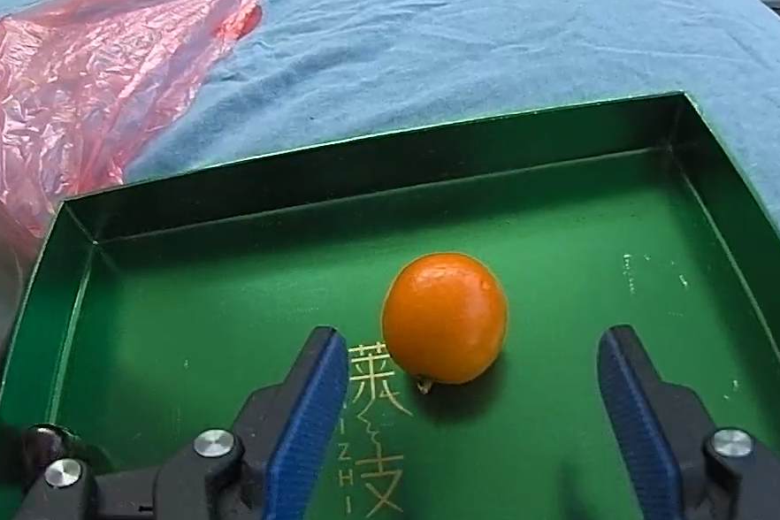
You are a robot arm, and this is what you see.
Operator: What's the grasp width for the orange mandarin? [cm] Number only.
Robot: 4.0
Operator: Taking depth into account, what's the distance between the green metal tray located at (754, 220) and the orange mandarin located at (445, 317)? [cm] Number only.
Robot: 11.9
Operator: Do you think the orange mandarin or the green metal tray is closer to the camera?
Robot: orange mandarin
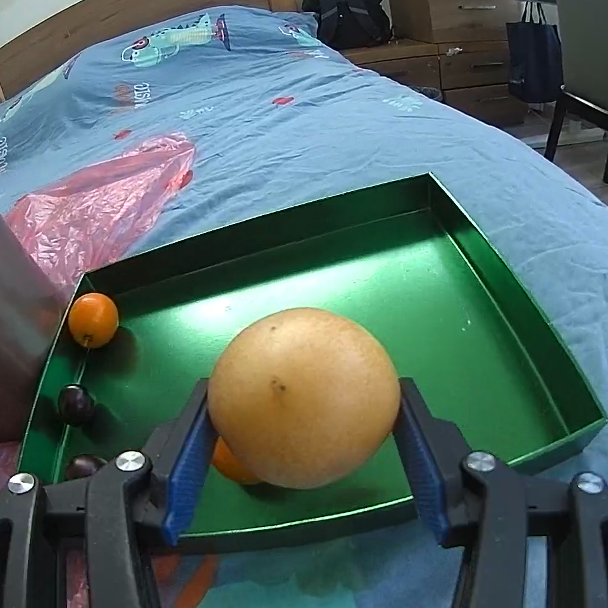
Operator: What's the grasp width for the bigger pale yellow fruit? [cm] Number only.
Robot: 5.1
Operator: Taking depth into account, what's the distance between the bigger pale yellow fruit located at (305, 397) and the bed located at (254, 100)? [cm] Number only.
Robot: 72.9
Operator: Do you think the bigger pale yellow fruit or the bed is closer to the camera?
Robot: bigger pale yellow fruit
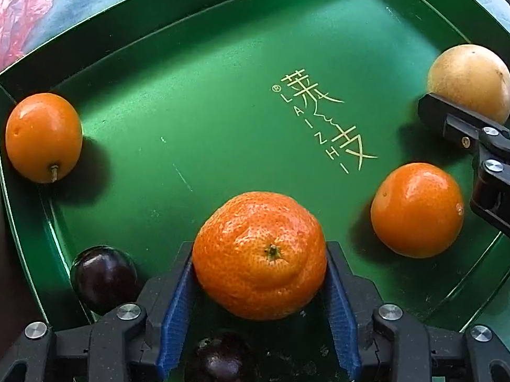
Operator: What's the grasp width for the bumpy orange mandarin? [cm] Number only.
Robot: 4.1
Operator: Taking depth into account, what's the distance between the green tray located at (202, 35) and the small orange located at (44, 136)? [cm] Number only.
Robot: 10.7
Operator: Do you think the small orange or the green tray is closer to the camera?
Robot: small orange
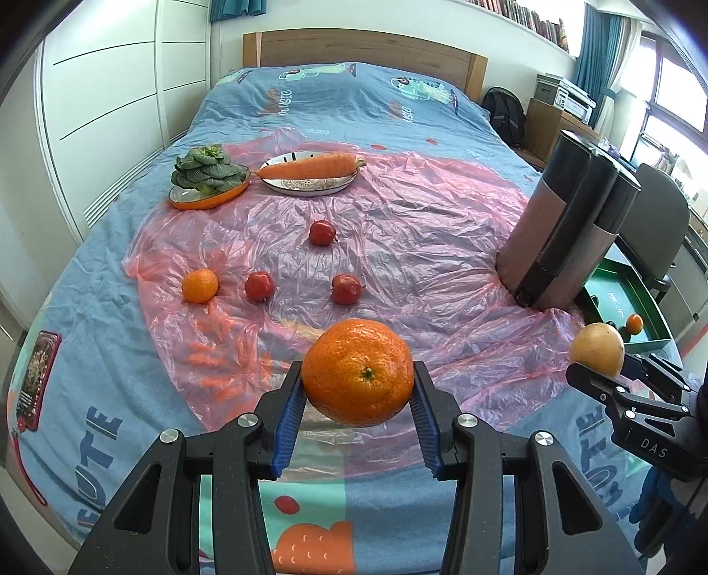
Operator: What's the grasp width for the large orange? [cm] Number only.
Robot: 4.1
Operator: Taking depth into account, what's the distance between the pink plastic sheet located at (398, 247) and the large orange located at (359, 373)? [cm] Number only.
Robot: 29.0
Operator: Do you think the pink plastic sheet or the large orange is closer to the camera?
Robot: large orange
